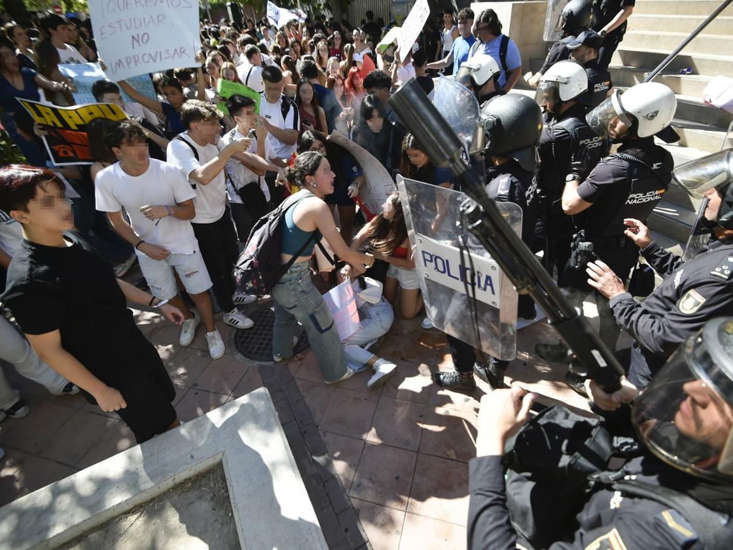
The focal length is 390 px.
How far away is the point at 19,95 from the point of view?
4851mm

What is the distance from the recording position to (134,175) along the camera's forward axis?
10.0ft

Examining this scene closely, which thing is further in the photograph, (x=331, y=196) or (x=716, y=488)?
(x=331, y=196)

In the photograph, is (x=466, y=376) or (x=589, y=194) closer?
(x=589, y=194)

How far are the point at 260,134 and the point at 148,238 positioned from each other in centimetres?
168

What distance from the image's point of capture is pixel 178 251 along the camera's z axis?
346 cm

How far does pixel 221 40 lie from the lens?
10.4 metres

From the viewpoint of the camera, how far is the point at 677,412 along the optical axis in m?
1.02

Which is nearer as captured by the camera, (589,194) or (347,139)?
(589,194)

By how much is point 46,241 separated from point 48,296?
29cm

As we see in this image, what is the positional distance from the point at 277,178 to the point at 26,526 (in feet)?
11.2

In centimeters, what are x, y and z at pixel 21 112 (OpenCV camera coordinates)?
(-405, -190, 465)

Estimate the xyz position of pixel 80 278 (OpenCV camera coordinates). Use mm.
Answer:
(-1417, 19, 1956)

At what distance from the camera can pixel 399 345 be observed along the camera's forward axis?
12.4ft

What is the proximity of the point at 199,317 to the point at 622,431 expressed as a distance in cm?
408

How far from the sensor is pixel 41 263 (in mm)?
1839

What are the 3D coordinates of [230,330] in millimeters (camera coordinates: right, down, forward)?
(-1464, 603, 4191)

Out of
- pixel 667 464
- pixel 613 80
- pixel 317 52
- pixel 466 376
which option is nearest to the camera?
pixel 667 464

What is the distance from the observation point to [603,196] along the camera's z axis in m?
2.70

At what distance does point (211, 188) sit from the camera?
3663mm

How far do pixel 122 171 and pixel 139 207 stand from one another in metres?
0.29

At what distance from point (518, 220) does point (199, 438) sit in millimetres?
2237

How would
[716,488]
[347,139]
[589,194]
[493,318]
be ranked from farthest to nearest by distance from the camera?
1. [347,139]
2. [589,194]
3. [493,318]
4. [716,488]
